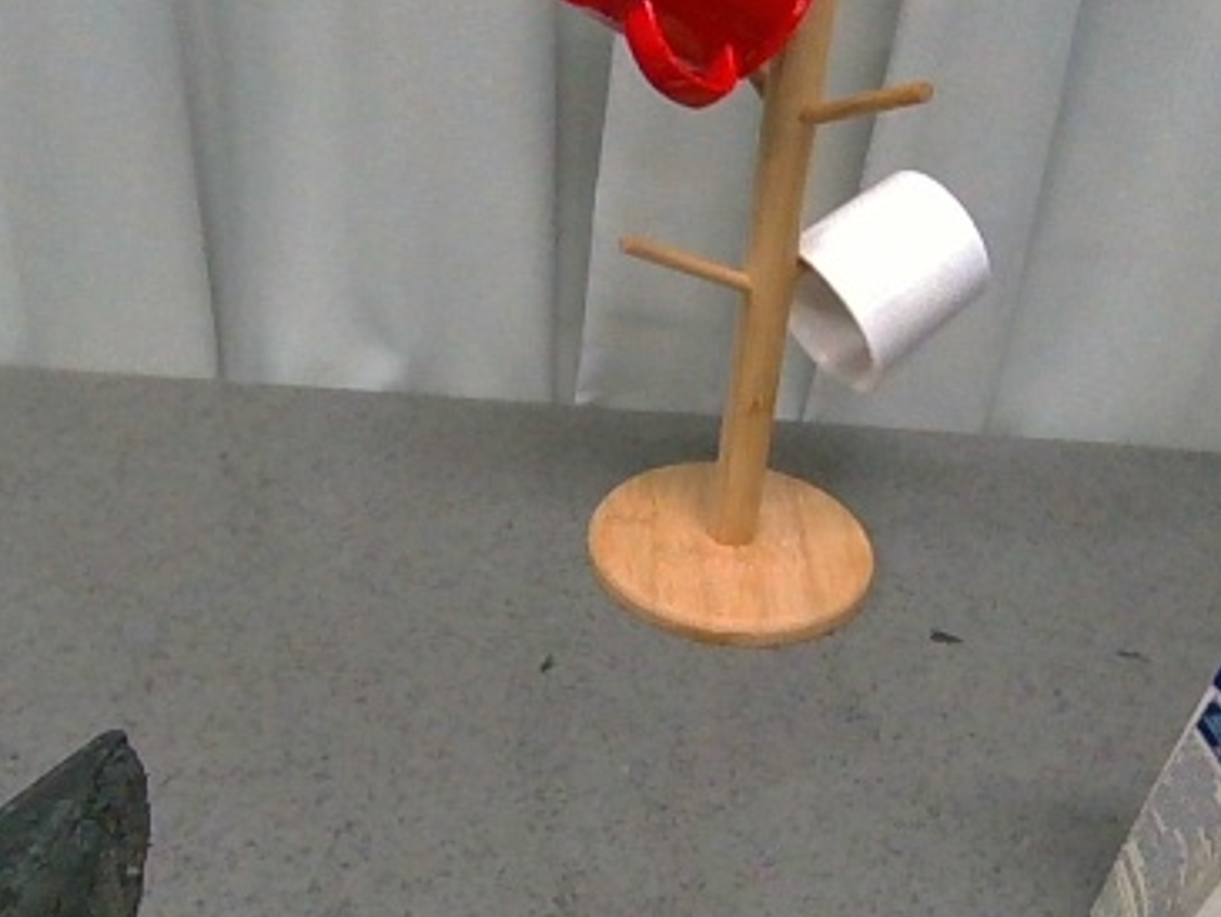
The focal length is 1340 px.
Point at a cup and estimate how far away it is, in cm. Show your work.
Pixel: (894, 259)
Opposite edges: (803, 343), (957, 204)
Size in pixels = √((957 − 803)² + (343 − 204)²) = 207 px
Physical size ≈ 8.8 cm
Depth = focal length × physical size ÷ size in pixels = 1340 × 8.8 ÷ 207 = 57.0 cm
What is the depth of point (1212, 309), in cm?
68.5
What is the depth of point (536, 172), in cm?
66.1
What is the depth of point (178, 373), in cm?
73.7
